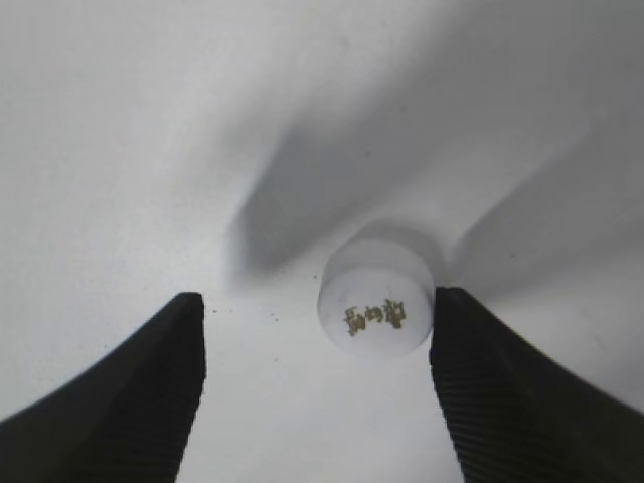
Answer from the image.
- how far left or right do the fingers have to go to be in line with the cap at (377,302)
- 0.012 metres right
